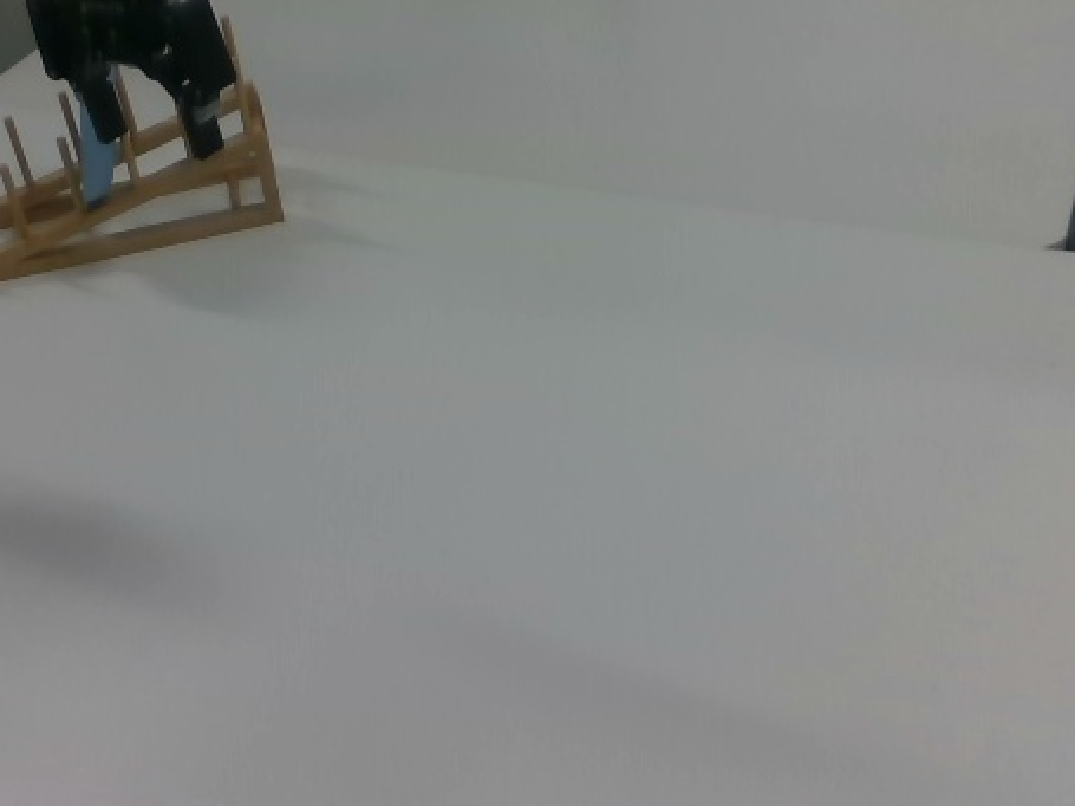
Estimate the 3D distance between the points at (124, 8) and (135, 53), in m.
0.027
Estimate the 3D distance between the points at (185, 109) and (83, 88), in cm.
9.3
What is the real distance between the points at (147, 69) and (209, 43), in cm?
4.4
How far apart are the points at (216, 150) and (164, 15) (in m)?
0.098
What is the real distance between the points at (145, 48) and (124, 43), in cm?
1.3
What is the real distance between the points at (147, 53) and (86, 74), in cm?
7.0
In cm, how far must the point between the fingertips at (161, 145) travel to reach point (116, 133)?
4.4
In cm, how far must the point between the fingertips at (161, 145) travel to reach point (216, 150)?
4.9
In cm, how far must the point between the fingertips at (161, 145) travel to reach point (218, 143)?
5.5
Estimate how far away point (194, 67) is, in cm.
84.4
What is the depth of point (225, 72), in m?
0.861
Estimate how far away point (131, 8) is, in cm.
85.4
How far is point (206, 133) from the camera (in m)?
0.879
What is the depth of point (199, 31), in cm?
85.1
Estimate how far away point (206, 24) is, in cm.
84.8
